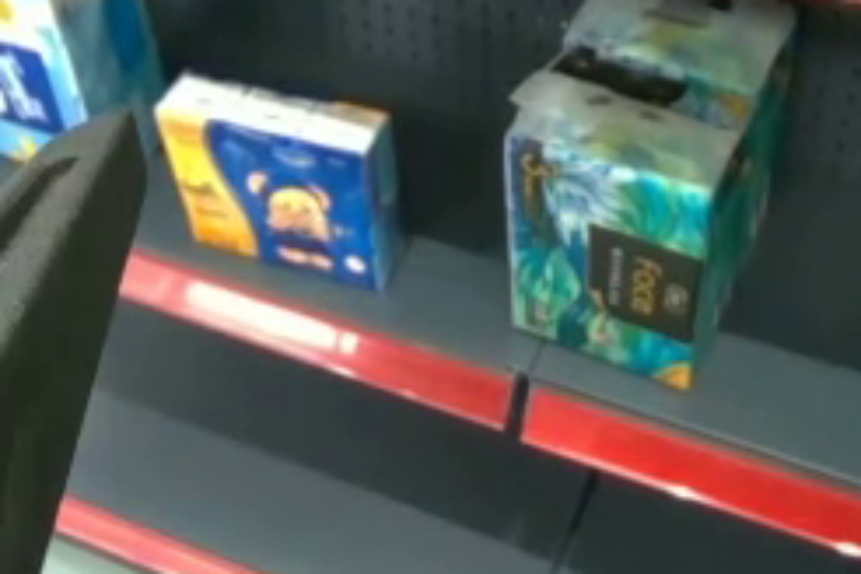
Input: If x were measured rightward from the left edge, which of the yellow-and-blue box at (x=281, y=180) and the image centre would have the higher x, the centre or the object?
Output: the centre
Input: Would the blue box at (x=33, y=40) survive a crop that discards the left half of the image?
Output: no
